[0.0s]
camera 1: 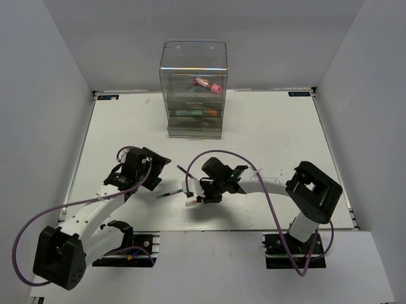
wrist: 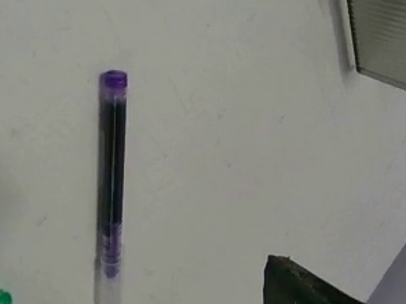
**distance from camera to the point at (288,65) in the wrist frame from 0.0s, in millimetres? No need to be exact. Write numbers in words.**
Three hundred forty-seven millimetres

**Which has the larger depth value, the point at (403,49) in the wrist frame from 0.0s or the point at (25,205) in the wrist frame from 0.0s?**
The point at (403,49) in the wrist frame from 0.0s

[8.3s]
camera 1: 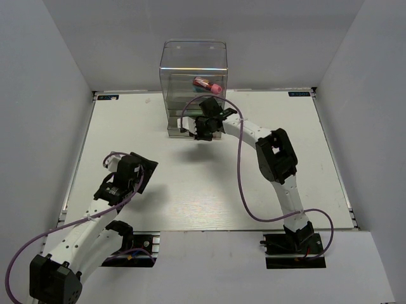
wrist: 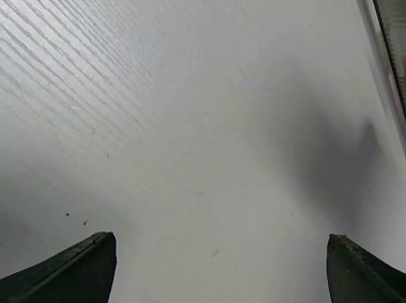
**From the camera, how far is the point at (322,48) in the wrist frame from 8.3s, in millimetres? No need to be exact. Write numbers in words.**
Three hundred four millimetres

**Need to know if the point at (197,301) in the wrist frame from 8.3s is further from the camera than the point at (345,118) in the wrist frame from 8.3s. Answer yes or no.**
No

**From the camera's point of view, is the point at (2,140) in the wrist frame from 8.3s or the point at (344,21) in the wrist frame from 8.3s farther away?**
The point at (344,21) in the wrist frame from 8.3s

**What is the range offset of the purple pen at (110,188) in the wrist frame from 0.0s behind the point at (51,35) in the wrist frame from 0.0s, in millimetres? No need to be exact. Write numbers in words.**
Fifty-one millimetres

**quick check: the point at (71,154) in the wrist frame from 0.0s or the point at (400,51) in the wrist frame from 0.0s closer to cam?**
The point at (71,154) in the wrist frame from 0.0s

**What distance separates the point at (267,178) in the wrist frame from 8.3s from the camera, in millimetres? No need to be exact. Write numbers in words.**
Three hundred millimetres

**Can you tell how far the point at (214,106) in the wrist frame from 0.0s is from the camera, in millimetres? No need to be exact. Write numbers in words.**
Three hundred three millimetres

